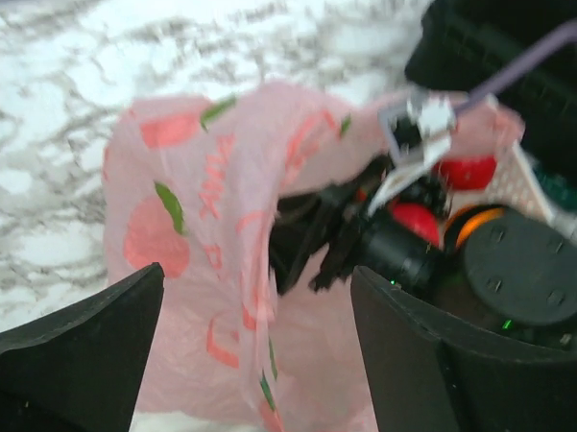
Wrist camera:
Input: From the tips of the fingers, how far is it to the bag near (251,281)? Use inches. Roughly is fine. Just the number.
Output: 3
